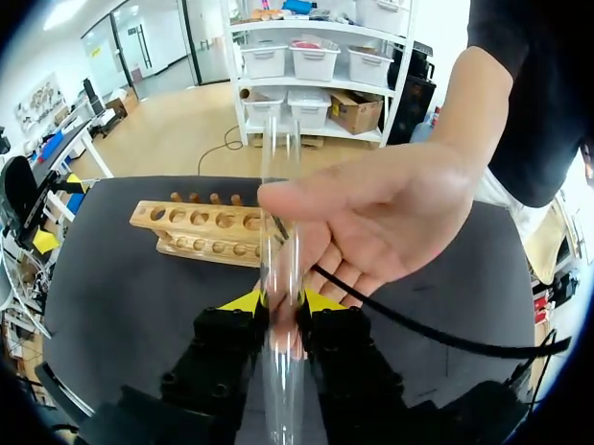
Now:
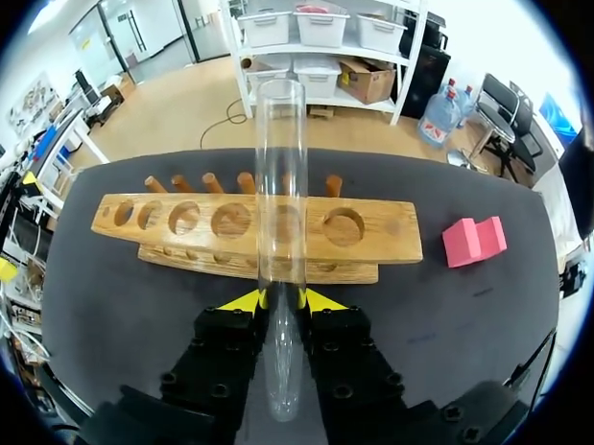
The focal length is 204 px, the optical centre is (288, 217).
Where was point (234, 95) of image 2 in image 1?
[232, 121]
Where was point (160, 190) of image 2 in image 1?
[181, 201]
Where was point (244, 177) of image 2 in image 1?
[235, 198]
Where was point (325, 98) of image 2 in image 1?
[316, 128]
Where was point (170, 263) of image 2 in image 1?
[181, 253]
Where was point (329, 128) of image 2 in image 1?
[319, 157]
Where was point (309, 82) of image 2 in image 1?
[301, 114]
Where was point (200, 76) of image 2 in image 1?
[201, 99]
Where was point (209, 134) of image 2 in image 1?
[207, 158]
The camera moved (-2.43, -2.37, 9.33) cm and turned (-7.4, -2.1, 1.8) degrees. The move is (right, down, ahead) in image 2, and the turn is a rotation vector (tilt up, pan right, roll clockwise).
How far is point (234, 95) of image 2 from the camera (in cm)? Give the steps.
Same point in image 1: (232, 121)
Lens distortion: too large to triangulate
Depth by eye ≈ 165.4 cm
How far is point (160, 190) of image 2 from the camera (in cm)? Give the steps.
Same point in image 1: (181, 201)
Lens distortion: too large to triangulate
Depth by eye ≈ 15.0 cm
